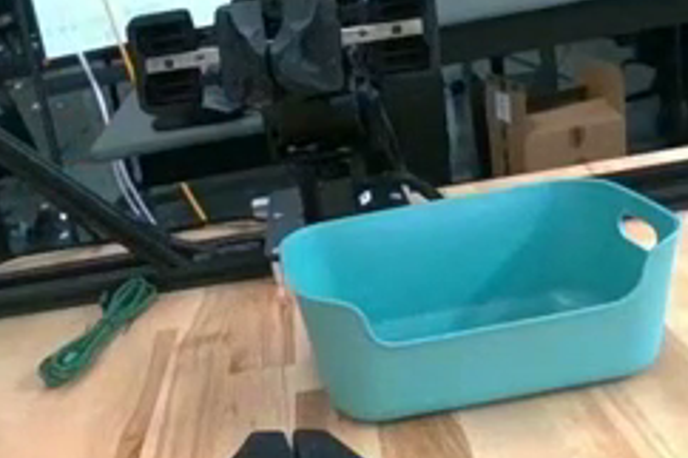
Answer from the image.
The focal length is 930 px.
Does the teal tray stretch wider than 30 centimetres? no
How far does the camera sit from the teal tray? 59.6 centimetres
